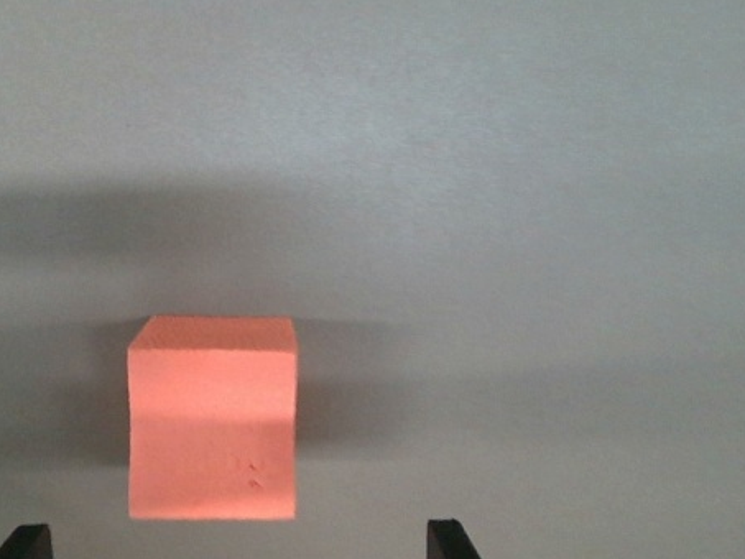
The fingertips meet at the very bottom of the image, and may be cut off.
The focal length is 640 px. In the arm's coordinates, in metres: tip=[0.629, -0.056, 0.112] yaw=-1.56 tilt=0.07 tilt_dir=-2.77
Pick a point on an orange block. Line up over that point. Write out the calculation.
Orange block: at (212, 420)
Going straight down, the gripper lands at: (246, 446)
Offset right in the image ≈ -0.011 m
Offset up in the image ≈ 0.010 m
Image right, in the arm's axes = (cos(yaw), sin(yaw)) = (cos(-1.56), sin(-1.56)) = (0.011, -1.000)
Image up, in the arm's axes = (-sin(yaw), cos(yaw)) = (1.000, 0.011)
Move = offset right × image right + offset up × image up = -0.011 × (0.011, -1.000) + 0.010 × (1.000, 0.011) = (0.010, 0.011) m
New position = tip + move = (0.629, -0.056) + (0.010, 0.011) = (0.639, -0.045) m
Length of the move = √(0.010² + 0.011²) = 0.015 m
Lined up already (within 0.02 m)? 0.015 < 0.02, so yes
